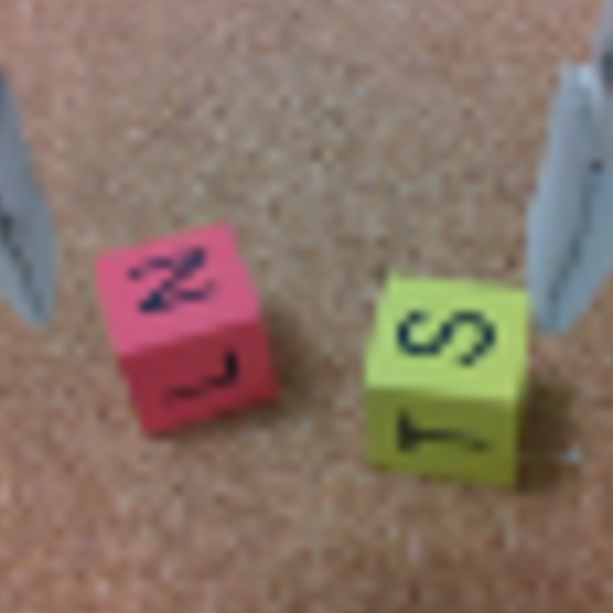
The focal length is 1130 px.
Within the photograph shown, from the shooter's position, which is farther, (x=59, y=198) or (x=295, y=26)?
(x=295, y=26)

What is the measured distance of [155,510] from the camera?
272 millimetres

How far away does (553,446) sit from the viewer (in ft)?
0.902

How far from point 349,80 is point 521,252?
9.3 cm

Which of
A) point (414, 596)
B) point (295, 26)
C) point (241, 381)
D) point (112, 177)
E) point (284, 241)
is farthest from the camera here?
point (295, 26)

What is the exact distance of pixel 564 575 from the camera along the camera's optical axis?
0.253 meters

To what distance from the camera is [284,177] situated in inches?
13.49

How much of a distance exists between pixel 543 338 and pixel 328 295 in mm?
59

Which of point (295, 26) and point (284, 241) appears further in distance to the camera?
point (295, 26)

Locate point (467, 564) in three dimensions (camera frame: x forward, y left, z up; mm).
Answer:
(257, -36, -58)

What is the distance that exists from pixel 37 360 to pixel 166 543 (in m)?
0.068

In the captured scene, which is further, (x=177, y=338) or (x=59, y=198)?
(x=59, y=198)

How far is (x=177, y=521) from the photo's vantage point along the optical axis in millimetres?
270

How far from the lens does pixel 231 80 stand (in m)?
0.375

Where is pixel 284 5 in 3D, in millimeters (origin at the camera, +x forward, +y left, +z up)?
(400, 8, 108)

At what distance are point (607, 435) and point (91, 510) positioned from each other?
0.125m

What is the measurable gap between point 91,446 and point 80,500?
0.050ft

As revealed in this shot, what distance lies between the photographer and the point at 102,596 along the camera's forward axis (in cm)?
25.9

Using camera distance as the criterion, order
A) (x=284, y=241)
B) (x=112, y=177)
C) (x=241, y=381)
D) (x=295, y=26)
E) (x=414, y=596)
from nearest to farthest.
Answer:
(x=414, y=596) → (x=241, y=381) → (x=284, y=241) → (x=112, y=177) → (x=295, y=26)

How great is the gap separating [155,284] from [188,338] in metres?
0.017

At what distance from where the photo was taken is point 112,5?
1.337ft

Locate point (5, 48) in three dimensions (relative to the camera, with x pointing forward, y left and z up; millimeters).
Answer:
(395, 105, 90)

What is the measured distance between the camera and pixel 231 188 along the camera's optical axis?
0.341 meters
